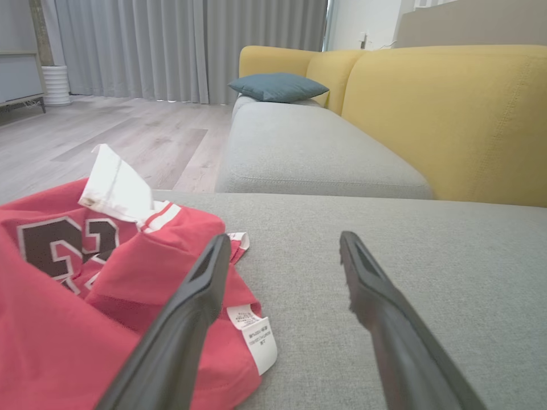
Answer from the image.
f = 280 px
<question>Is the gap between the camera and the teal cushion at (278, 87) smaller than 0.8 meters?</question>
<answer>nope</answer>
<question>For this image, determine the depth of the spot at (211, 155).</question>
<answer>about 1.79 meters</answer>
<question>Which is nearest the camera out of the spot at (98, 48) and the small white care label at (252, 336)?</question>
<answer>the small white care label at (252, 336)</answer>
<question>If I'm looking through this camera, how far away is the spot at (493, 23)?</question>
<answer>about 0.97 meters</answer>
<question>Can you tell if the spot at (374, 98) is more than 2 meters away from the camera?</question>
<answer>nope</answer>
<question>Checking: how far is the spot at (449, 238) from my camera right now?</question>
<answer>about 0.37 meters</answer>
